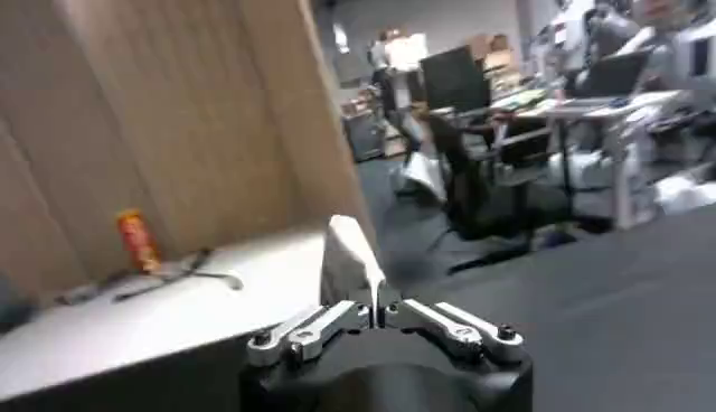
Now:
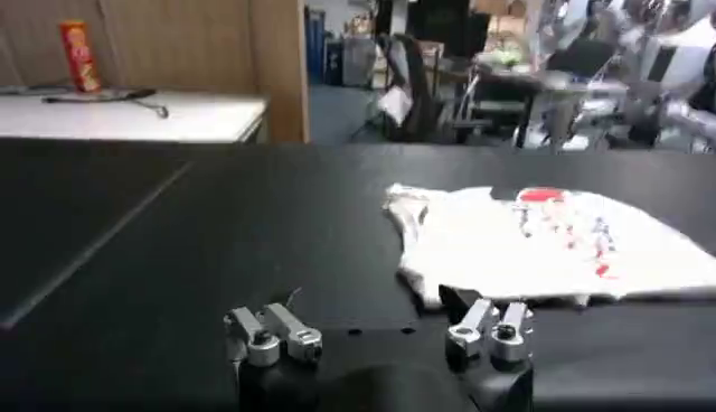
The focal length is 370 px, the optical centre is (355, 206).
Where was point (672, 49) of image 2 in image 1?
[707, 40]
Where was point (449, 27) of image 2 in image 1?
[458, 88]
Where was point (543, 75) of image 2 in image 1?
[578, 108]
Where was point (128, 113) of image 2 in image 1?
[197, 292]
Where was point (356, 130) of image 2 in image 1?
[389, 205]
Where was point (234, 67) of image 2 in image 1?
[277, 199]
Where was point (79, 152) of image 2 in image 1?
[177, 379]
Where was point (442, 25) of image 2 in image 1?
[450, 88]
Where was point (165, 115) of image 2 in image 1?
[237, 287]
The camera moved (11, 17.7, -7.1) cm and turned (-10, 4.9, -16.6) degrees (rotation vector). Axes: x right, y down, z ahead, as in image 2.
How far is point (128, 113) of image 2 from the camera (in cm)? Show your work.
Same point in image 1: (197, 292)
Lens distortion: small
With the camera's turn undone = (197, 292) rotated by (10, -4.9, 16.6) degrees = (152, 175)
Disparity in y = 175 − 113 = 62 px
Pixels from centre = 175 − 206 = -31 px
Depth = (focal length × move down − pixels from centre × move ahead) / disparity = (370 × 17.7 − (-31) × (-7.1)) / 62 = (6549 − 220.1) / 62 = 6328.9 / 62 = 102.1 cm
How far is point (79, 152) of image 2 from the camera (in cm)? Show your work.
Same point in image 1: (177, 379)
Lens distortion: small
With the camera's turn undone = (177, 379) rotated by (10, -4.9, 16.6) degrees = (114, 252)
Disparity in y = 252 − 152 = 100 px
Pixels from centre = 252 − 206 = 46 px
Depth = (focal length × move down − pixels from centre × move ahead) / disparity = (370 × 17.7 − 46 × (-7.1)) / 100 = (6549 − (-326.6)) / 100 = 6875.6 / 100 = 68.8 cm
